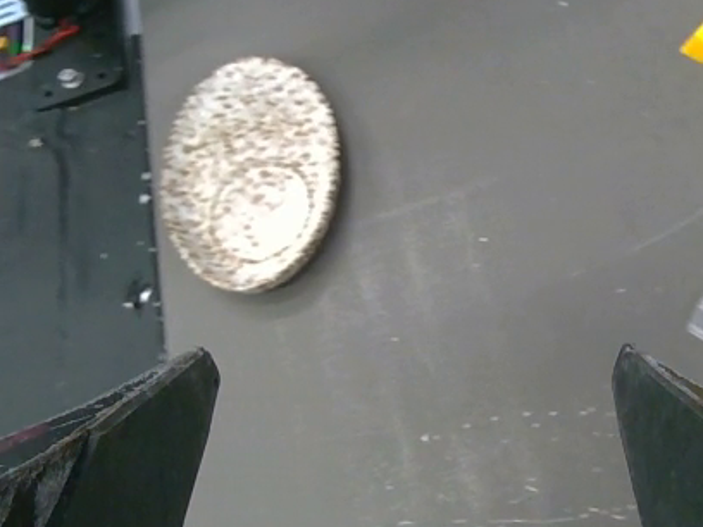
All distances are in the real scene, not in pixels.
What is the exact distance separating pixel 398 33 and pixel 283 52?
0.080 metres

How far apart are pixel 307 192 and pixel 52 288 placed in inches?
6.71

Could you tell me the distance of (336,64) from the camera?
44.9cm

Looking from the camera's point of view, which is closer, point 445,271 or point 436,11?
point 445,271

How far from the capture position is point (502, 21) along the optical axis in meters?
0.424

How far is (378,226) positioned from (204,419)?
25.3cm

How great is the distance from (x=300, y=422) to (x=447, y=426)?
0.078m

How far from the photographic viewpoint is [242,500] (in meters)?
0.350

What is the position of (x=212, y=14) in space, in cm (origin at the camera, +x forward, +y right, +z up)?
(50.1, -9.8, 17.9)

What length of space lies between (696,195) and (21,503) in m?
0.346

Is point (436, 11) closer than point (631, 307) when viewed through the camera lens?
No

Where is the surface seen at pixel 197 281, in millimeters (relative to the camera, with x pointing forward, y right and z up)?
(412, -90, -11)

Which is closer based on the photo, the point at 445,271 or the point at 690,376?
the point at 690,376

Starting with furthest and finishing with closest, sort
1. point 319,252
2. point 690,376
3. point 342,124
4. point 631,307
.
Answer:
point 342,124 > point 319,252 > point 631,307 > point 690,376

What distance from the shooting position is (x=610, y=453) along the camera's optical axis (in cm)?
30.4

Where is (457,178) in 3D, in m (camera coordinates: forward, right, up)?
(0.388, 0.062, 0.049)

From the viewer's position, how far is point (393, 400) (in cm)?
34.7

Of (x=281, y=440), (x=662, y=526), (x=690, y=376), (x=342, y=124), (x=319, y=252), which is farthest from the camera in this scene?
(x=342, y=124)

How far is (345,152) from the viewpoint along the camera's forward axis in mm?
418

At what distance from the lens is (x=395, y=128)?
1.360ft

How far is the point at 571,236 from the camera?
35.3 cm

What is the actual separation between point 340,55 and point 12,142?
0.781 feet

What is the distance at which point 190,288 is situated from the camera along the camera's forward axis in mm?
411
